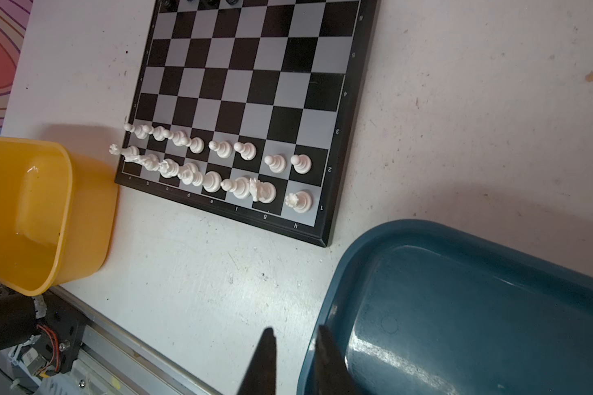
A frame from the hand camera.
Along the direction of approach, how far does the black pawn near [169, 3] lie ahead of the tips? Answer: 33.3 cm
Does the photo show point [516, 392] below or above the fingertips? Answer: below
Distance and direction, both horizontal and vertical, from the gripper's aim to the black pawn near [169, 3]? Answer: left by 14.5 cm, then up by 12.4 cm
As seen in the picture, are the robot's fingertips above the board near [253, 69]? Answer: no
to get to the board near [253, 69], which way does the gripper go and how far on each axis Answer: left by 3.6 cm, then up by 6.1 cm, then forward by 23.8 cm
